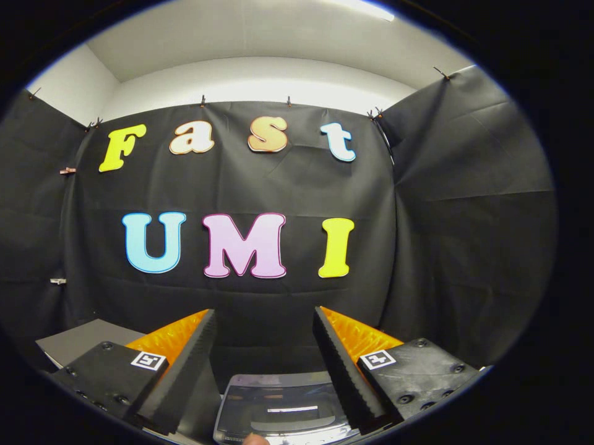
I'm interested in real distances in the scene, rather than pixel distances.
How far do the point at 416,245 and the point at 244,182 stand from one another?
2.857 feet

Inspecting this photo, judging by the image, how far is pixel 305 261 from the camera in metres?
0.875

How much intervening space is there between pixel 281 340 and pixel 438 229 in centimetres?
92.1

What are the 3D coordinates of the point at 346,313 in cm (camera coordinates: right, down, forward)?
(25.6, 49.8, 88.0)

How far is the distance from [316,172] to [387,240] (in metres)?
0.523

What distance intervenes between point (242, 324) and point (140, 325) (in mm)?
554

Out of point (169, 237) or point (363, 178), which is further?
point (363, 178)

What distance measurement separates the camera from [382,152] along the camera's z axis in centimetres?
103.9

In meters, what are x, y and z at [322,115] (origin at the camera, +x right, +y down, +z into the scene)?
(0.166, -0.693, 0.992)

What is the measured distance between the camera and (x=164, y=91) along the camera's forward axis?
0.807 m

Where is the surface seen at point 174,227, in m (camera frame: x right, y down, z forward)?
(-0.528, 0.022, 0.763)

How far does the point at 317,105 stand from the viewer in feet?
3.274

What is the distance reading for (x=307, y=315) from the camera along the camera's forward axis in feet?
2.767

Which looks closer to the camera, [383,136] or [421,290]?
[421,290]

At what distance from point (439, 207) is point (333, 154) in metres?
0.596

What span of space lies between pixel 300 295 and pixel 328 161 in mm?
741

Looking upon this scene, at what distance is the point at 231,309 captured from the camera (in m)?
0.781

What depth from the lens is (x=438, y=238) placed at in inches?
29.03

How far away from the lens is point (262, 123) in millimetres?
908

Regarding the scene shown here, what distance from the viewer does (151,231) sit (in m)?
0.733

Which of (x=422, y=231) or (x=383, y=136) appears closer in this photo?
(x=422, y=231)
